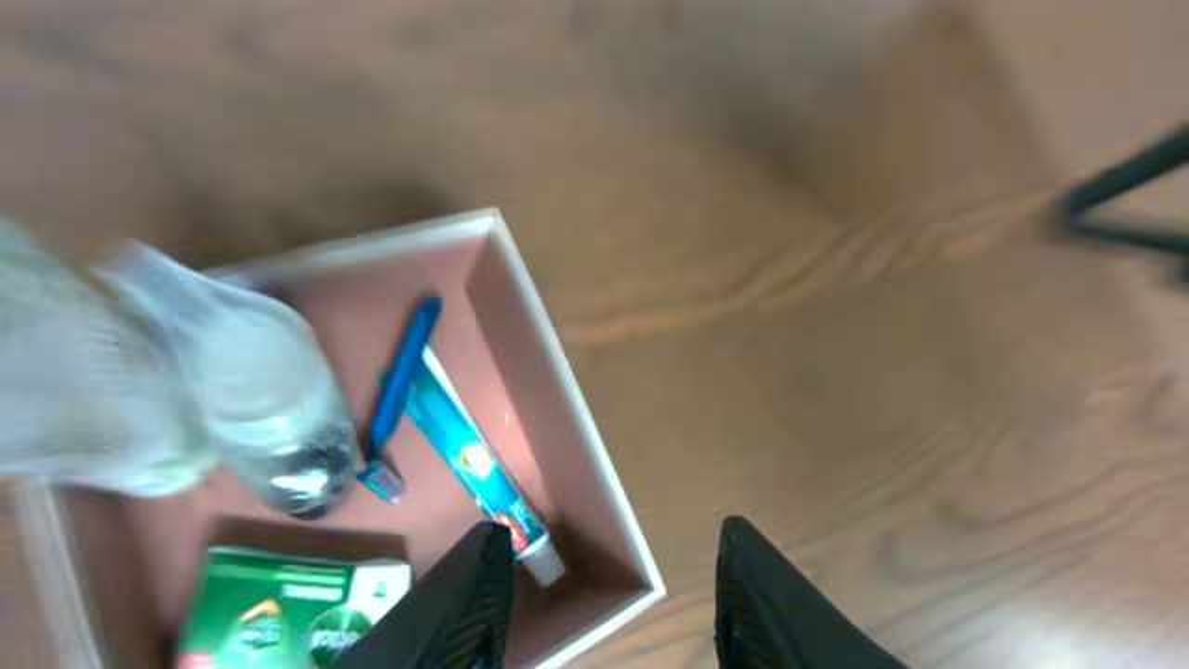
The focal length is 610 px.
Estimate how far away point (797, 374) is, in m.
0.443
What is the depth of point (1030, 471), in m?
0.504
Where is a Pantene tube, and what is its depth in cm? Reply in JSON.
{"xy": [435, 409], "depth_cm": 32.0}
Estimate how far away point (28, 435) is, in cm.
14.6
